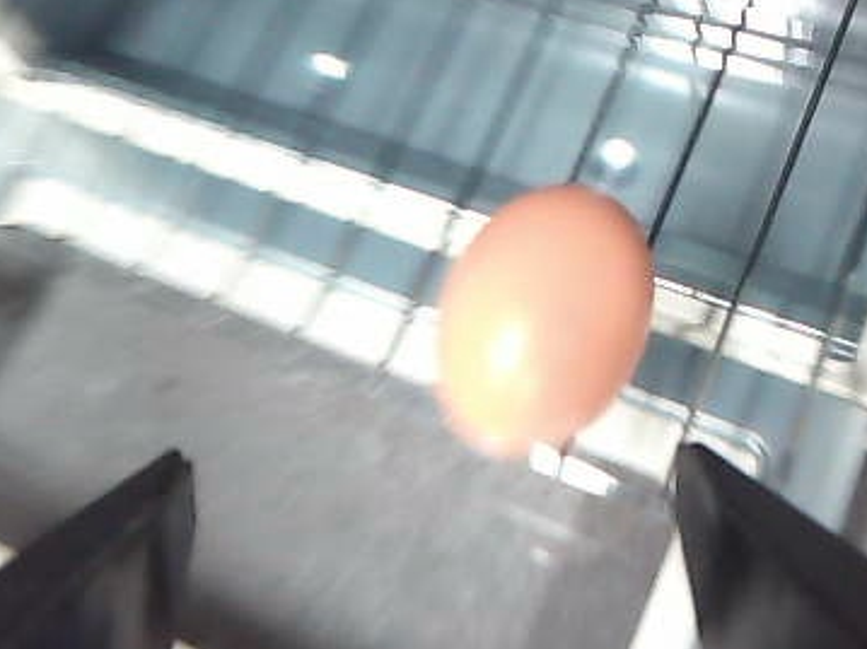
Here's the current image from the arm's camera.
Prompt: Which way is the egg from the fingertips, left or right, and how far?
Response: Right by 25 mm.

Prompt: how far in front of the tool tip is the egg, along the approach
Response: 112 mm.

